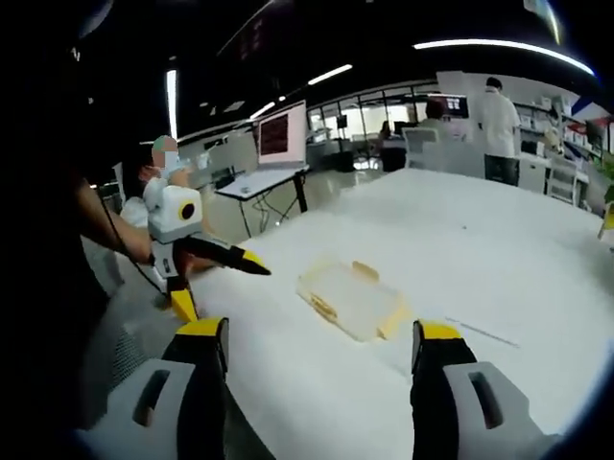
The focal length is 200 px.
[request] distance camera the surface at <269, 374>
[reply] Somewhere near 21.8 cm.
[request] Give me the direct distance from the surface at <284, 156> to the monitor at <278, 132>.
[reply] They're about 11.2 cm apart.
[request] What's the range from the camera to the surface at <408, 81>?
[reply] Maybe 367.3 cm.
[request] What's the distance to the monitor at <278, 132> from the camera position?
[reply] Somewhere near 73.7 cm.
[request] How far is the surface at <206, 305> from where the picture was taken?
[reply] Roughly 36.2 cm from the viewpoint.
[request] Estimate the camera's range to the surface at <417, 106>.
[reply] Somewhere near 386.4 cm.
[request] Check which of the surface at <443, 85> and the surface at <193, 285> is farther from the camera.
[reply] The surface at <443, 85>, I'd say.
